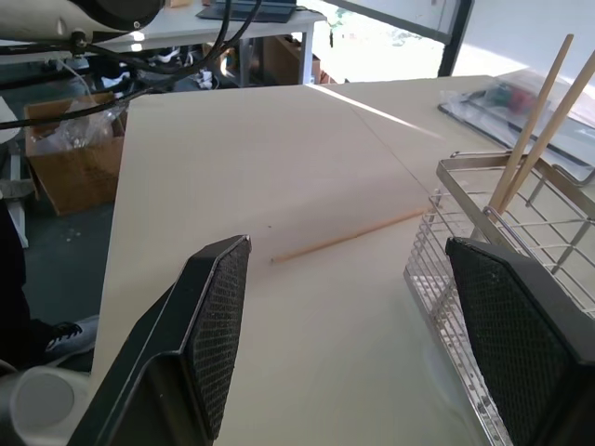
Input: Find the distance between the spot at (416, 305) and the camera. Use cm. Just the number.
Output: 34.8
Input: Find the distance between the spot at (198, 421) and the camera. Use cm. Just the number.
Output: 6.6
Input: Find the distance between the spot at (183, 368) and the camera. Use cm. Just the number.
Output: 5.9
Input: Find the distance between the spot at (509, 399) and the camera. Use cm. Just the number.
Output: 7.2
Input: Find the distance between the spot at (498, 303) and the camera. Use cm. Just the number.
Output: 7.6
